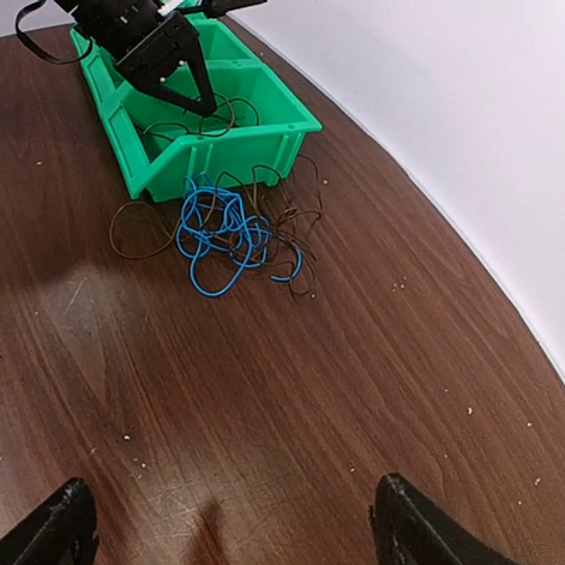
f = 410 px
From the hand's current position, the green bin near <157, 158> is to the left.
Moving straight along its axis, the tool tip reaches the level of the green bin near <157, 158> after 0.268 m.
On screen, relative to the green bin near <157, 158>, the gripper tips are lower.
